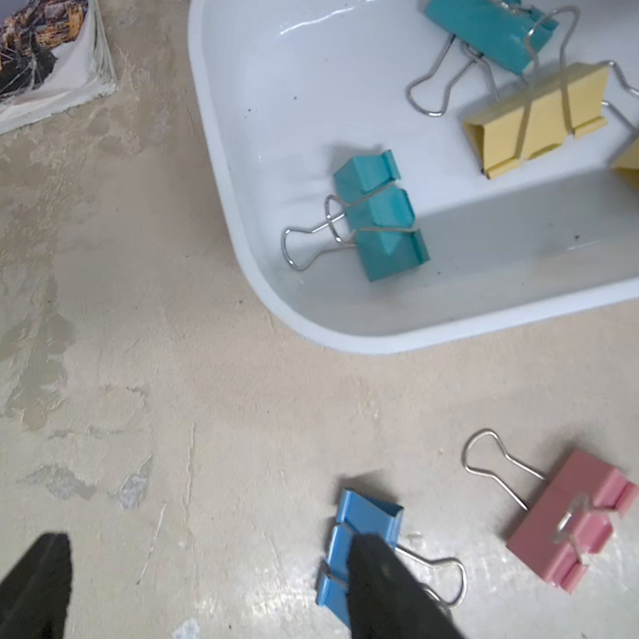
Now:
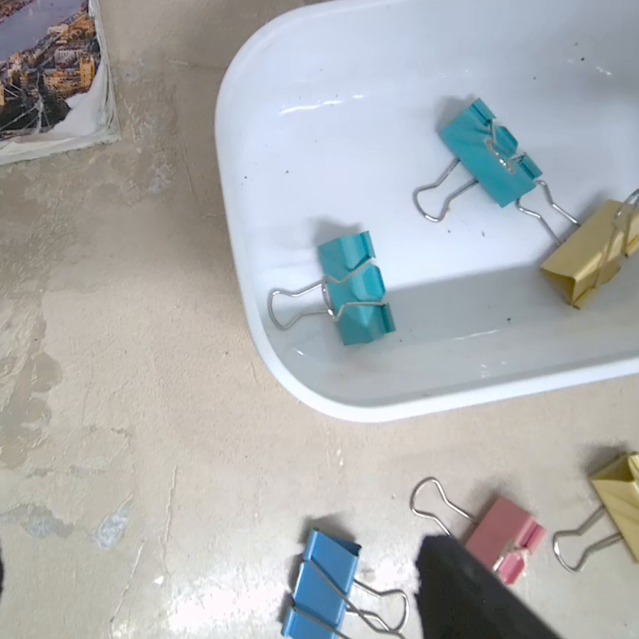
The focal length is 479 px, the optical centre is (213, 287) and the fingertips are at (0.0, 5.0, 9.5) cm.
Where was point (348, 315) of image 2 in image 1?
[363, 242]
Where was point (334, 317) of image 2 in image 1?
[356, 251]
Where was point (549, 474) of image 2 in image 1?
out of view
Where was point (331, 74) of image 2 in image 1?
out of view
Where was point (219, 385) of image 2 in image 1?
[234, 337]
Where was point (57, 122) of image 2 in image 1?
[47, 75]
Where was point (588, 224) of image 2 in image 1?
out of view
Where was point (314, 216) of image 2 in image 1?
[329, 143]
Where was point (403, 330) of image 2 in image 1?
[441, 259]
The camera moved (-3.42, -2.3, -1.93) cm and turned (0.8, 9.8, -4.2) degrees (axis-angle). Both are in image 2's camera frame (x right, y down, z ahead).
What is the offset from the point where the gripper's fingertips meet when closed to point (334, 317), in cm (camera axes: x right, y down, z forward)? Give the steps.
Match in image 1: (356, 251)
Lens distortion: small
Corrected for the turn = (356, 251) rotated by (-0.8, -9.8, 4.2) degrees = (272, 266)
Parallax in x = 272 - 334 = -62 px
Pixels from centre = 272 - 213 = 59 px
Depth = (focal length * move right - pixels from centre * move ahead) / parallax = (479 * (-3.42) - 59 * (-1.93)) / (-62) = (-1638.18 - (-113.87)) / (-62) = -1524.31 / (-62) = 24.6 cm
Right of the camera = (x - centre x) * depth / focal length = (334 - 213) * 24.6 / 479 = 6.2 cm
Down from the camera = (y - centre y) * depth / focal length = (317 - 287) * 24.6 / 479 = 1.5 cm
From the fingertips = (right, down, depth) - fingertips = (6.2, 1.5, 24.6) - (0.0, 5.0, 9.5) = (6.2, -3.5, 15.1) cm
Between the fingers? no
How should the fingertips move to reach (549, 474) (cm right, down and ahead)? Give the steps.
Match in image 1: out of view, so can't triangulate
Depth: about 24.6 cm
Right of the camera: about 17.4 cm
Down from the camera: about 9.0 cm
From the fingertips = (right, down, depth) - fingertips = (17.4, 9.0, 24.6) - (0.0, 5.0, 9.5) = (17.4, 4.0, 15.1) cm
Between the fingers? no
